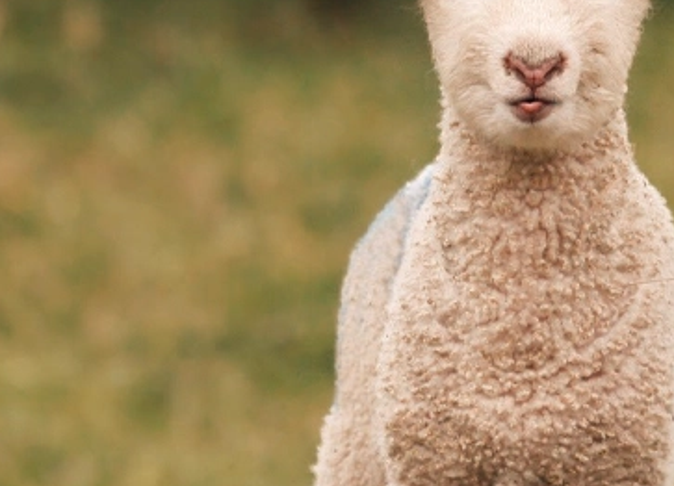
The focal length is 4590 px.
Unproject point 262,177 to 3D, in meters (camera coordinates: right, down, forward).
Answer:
(-0.33, -0.29, 20.51)

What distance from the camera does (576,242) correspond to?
6080mm

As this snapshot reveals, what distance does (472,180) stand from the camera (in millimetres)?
6174

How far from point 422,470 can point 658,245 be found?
0.45 metres

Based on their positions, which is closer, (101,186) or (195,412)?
(195,412)

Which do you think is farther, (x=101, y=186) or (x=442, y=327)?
(x=101, y=186)

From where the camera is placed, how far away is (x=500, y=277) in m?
6.07

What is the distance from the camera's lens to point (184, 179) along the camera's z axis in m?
20.8

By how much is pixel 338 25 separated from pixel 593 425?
18.5m

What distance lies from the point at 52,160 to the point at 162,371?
356 cm

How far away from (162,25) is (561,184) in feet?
60.0

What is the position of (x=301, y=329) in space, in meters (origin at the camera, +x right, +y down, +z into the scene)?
(-0.14, 0.34, 18.31)

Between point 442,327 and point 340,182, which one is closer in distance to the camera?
point 442,327

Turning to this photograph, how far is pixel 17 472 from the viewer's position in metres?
16.4

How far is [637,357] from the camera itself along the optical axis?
6.02 m

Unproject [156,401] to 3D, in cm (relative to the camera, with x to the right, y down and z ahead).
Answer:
(-70, 62, 1784)

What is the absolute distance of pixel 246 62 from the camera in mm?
23174

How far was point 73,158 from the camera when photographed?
21512 millimetres

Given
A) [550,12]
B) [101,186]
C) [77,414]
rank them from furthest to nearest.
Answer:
[101,186] > [77,414] > [550,12]

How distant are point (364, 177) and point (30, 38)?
4.28 meters

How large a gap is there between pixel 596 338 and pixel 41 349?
1246 cm

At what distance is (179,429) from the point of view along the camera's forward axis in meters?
17.2

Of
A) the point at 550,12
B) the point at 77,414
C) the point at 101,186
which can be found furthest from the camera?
the point at 101,186
